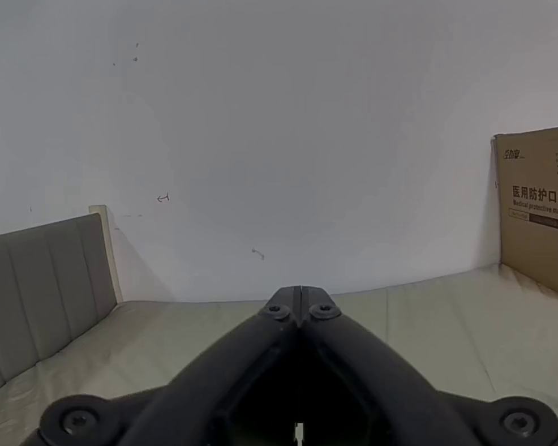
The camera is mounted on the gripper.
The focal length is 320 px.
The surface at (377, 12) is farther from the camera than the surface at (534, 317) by 11.8 inches.
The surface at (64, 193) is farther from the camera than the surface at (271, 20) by 7.4 inches.
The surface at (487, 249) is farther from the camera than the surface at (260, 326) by 39.3 inches.
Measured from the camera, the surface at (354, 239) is 43.9 inches away.
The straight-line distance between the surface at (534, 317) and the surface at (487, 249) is 19.1 inches.
